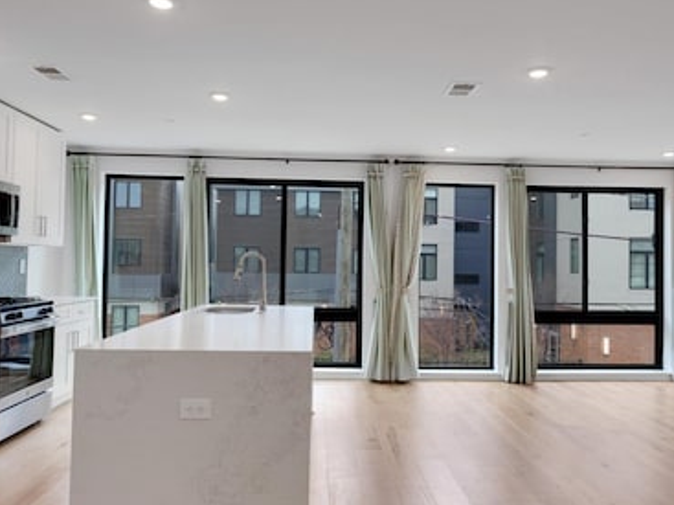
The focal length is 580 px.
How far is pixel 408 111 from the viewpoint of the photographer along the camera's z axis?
4407mm

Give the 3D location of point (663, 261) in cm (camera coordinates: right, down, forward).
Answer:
(387, 11, 671)

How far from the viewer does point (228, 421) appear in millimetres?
2366

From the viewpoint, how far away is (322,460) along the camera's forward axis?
12.4ft

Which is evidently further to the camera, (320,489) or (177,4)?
(320,489)

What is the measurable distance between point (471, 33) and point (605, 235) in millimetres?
4653

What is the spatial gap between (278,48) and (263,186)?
340 centimetres

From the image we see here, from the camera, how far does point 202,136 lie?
549 cm

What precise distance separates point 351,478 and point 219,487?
1306 mm

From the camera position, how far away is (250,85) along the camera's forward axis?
12.6 feet

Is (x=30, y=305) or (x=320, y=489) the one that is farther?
(x=30, y=305)

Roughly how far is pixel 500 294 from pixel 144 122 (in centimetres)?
418

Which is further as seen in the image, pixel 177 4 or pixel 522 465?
pixel 522 465

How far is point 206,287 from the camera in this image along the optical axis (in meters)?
6.14

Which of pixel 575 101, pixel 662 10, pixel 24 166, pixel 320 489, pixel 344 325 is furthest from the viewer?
pixel 344 325

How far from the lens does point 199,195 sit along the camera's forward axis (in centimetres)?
614

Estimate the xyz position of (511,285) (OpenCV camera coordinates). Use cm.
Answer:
(195, 37, 638)

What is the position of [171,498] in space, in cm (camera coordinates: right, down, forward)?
(-66, 99, 236)

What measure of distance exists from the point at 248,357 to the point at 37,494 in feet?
5.86

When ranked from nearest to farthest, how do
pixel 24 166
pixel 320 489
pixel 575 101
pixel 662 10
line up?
pixel 662 10 < pixel 320 489 < pixel 575 101 < pixel 24 166

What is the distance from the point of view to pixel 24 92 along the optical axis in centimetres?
417

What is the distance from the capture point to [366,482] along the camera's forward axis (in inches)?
134

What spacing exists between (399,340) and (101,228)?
3.43 meters
